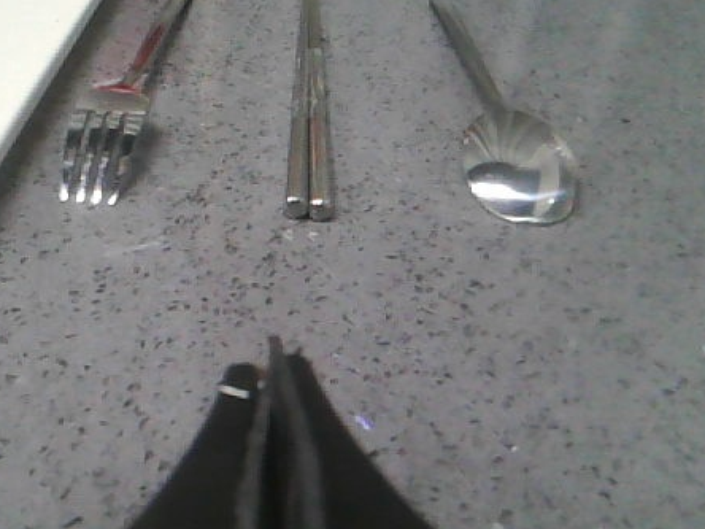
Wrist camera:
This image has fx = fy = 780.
To crop the chopsticks at pixel (310,107) out of this picture while leaving the spoon at pixel (518,156) in, which edge, right or left, should the crop come from?
Answer:
left
Would a block dropped immediately to the image-left of the spoon at pixel (518,156) crowd the space between the spoon at pixel (518,156) and the chopsticks at pixel (310,107)?
Answer:
yes
